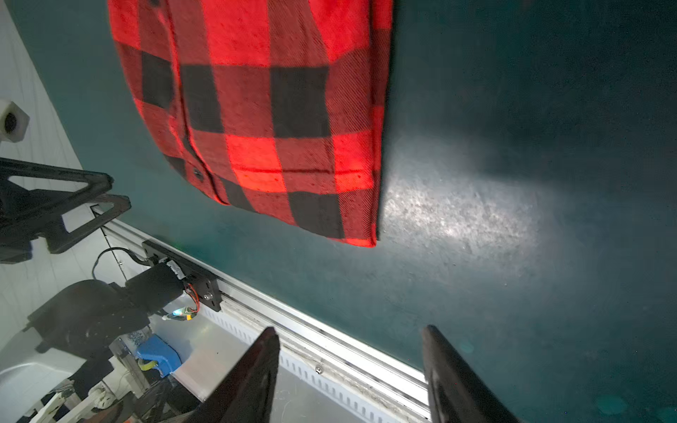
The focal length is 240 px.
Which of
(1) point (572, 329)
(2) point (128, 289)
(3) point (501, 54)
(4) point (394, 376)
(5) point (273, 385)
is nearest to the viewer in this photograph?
(5) point (273, 385)

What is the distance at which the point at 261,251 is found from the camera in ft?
0.908

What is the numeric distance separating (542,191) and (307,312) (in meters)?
0.244

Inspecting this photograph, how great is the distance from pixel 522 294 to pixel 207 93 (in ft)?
0.802

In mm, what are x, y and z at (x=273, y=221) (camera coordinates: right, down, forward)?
(-71, 15, 246)

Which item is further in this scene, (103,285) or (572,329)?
(103,285)

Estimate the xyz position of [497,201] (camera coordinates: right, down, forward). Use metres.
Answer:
(0.091, -0.002, 0.140)

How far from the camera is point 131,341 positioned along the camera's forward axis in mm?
661

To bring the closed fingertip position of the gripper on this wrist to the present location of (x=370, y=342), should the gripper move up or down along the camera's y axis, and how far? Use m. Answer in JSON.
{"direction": "down", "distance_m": 0.080}

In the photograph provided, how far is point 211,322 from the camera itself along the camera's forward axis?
1.426ft

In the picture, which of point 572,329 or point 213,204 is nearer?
point 572,329

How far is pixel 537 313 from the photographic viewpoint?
15.3 centimetres

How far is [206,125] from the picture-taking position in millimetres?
174

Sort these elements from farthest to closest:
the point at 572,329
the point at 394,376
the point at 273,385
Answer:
the point at 394,376 → the point at 572,329 → the point at 273,385

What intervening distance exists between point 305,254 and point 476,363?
170mm

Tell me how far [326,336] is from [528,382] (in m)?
0.189

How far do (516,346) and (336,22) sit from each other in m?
0.226

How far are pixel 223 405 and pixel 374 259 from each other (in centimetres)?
15.4

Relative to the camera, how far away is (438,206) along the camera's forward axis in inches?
6.23

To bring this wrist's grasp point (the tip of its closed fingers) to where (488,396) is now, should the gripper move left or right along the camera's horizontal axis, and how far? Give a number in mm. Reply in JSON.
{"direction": "right", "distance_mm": 35}

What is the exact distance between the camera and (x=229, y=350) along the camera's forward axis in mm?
446

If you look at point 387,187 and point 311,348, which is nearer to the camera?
point 387,187

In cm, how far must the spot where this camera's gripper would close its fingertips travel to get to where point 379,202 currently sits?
10.3

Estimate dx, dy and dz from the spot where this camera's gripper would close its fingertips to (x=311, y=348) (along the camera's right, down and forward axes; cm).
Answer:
(-3.9, 12.0, 20.9)

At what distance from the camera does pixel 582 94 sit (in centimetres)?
10.8

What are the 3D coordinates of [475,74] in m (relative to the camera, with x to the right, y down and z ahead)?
(0.069, -0.064, 0.124)

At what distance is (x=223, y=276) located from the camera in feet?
1.134
